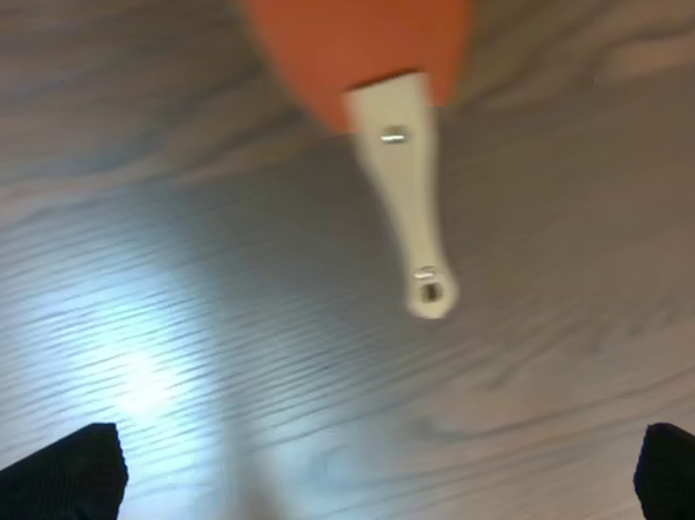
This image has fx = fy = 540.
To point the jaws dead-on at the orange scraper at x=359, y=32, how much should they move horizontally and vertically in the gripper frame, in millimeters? 8 millimeters left, 68 millimeters up.
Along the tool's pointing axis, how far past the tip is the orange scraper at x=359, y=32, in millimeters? 177 millimeters.
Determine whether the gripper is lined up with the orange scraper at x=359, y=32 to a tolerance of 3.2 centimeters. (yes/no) No.
